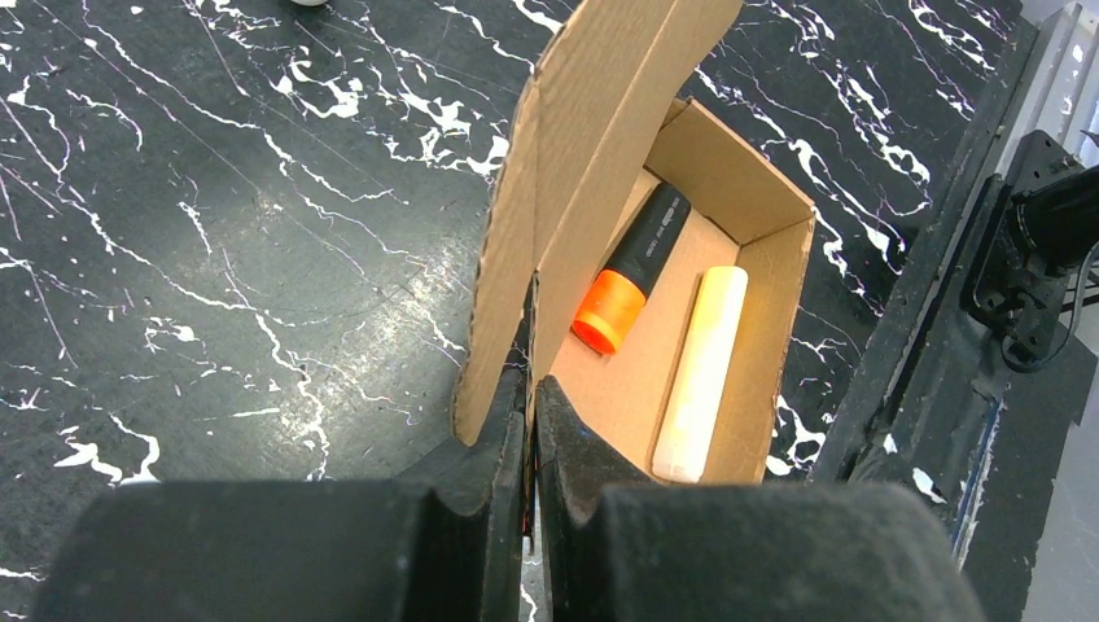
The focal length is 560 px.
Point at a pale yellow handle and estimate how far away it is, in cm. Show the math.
Position in the image: (681, 452)
Endpoints: (678, 367), (725, 379)
Size in the image = sqrt((725 - 678)^2 + (379 - 367)^2) = 49 px
True size: about 2.3 cm
Distance from the camera = focal length * true size / size in the image = 560 * 2.3 / 49 = 26.3 cm
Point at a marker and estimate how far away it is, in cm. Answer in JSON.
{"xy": [616, 298], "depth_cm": 26.0}
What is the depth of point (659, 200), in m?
0.29
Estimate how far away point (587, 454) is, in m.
0.09
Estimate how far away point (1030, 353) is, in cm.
37.5
